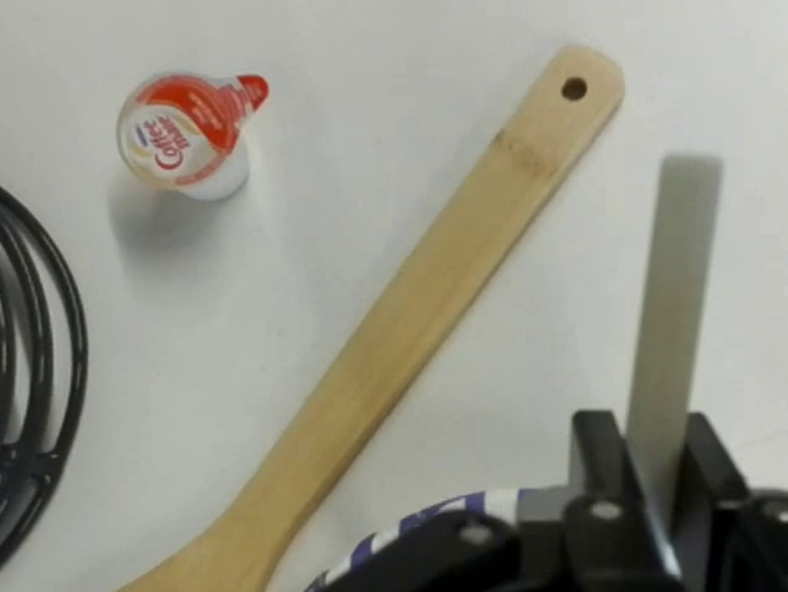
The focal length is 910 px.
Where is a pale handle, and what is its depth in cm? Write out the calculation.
Pixel: (680, 274)
Endpoints: (637, 336), (699, 344)
Size in pixels = √((699 - 637)² + (344 - 336)²) = 63 px
True size ≈ 1.0 cm
Distance = focal length · true size / size in pixels = 910 · 1.0 / 63 = 14.4 cm
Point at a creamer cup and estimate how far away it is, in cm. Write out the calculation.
Pixel: (187, 137)
Endpoints: (121, 111), (245, 142)
Size in pixels = √((245 - 121)² + (142 - 111)²) = 128 px
True size ≈ 3.8 cm
Distance = focal length · true size / size in pixels = 910 · 3.8 / 128 = 27.0 cm
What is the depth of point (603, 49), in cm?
29.4
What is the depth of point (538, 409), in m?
0.273
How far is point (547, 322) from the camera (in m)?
0.278
